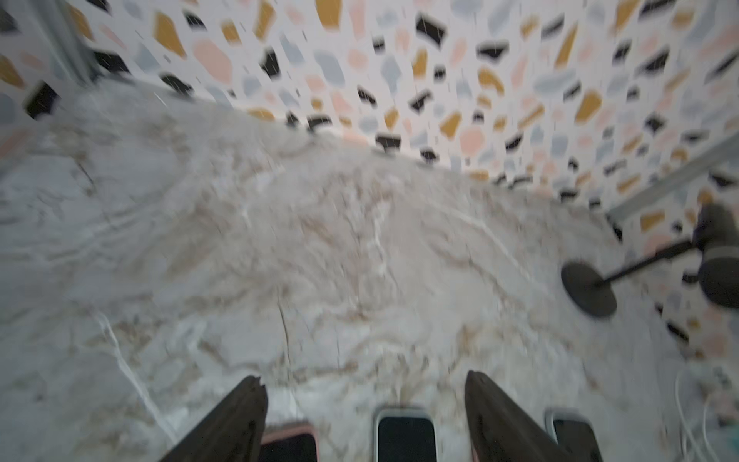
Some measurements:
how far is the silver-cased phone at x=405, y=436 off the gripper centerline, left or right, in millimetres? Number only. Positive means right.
46
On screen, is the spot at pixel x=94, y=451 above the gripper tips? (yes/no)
No.
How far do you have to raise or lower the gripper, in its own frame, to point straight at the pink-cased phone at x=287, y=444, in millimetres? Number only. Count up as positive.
-205
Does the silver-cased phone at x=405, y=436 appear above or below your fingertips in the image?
Below.
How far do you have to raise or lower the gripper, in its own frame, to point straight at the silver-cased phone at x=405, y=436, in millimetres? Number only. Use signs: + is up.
-232
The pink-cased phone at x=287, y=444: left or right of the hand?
left
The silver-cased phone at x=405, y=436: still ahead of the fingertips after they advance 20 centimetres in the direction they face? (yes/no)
No.
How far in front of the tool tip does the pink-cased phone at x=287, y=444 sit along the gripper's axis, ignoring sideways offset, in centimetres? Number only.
8
